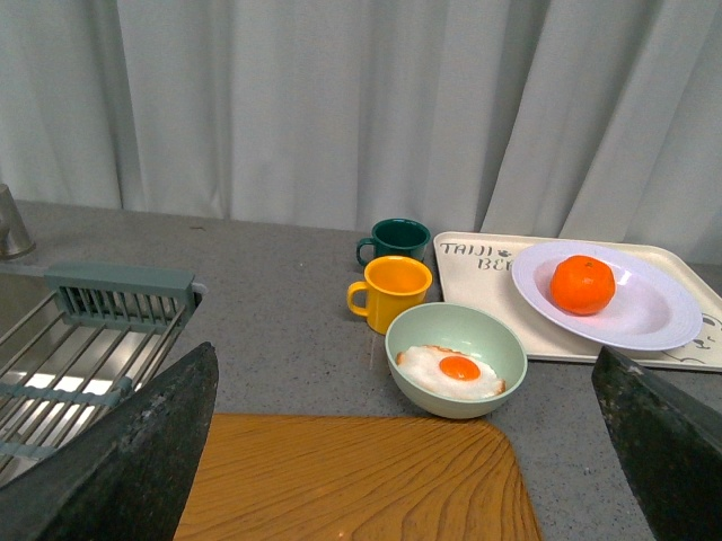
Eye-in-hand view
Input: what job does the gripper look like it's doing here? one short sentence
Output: It seems to be set up for handling dishes and food items on a kitchen-style counter, though it isn't holding anything yet.
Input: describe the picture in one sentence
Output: Between two dark gripper fingers is a grey counter with a wooden board, a pale green bowl holding a fried egg, a yellow mug and a dark green mug, a rack on the left, and a cream tray with a plate and a round orange item on the right, all in front of a grey curtain.
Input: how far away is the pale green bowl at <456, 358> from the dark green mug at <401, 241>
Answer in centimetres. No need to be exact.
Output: 21 cm
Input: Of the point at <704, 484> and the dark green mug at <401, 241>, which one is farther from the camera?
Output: the dark green mug at <401, 241>
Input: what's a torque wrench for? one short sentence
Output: It tightens a bolt or nut to a set torque.
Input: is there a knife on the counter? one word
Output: No
